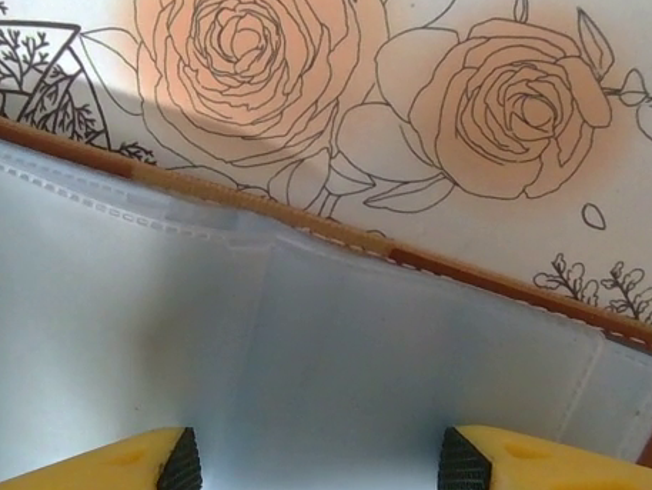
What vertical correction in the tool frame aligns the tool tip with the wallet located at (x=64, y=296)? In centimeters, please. You'd move 2.4 cm up.
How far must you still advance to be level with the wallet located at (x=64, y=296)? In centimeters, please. Roughly 1.0 cm ahead of the tips.
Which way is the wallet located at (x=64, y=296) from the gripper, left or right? left
